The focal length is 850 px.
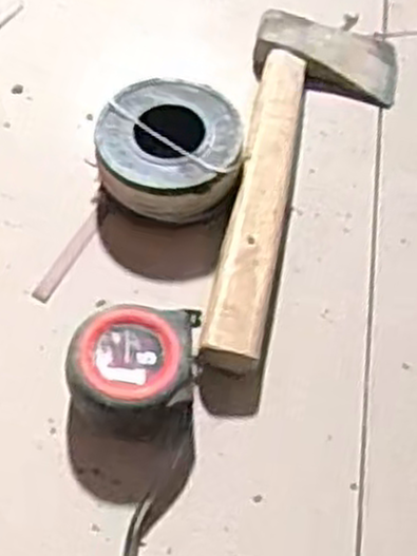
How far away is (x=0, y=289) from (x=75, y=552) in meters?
0.15

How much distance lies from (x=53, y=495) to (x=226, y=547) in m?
0.09

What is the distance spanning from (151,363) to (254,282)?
0.245 ft

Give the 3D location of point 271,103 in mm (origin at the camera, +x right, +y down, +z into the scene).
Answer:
(39, -106, 512)

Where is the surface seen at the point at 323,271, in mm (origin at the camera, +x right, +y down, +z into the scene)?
(64, -4, 467)

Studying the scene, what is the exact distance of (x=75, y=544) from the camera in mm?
400

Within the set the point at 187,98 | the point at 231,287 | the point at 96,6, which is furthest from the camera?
the point at 96,6

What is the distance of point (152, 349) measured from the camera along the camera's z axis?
0.41 m

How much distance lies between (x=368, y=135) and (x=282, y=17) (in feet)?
0.33

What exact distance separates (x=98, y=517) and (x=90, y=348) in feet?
0.26

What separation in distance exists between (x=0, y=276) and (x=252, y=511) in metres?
0.19

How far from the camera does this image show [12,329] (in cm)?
46.1

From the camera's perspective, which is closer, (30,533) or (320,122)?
(30,533)

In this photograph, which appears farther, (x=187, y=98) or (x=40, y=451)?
(x=187, y=98)

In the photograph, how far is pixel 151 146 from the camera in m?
0.47

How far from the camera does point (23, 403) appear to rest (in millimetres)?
432

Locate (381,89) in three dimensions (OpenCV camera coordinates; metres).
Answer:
(0.111, -0.121, 0.539)

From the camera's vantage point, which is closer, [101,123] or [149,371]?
[149,371]

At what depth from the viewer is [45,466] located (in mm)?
417

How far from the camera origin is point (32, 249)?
0.49 meters

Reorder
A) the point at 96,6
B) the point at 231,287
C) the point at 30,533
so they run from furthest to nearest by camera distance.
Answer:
the point at 96,6
the point at 231,287
the point at 30,533

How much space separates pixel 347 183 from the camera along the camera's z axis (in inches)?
19.57

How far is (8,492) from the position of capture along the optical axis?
409 millimetres
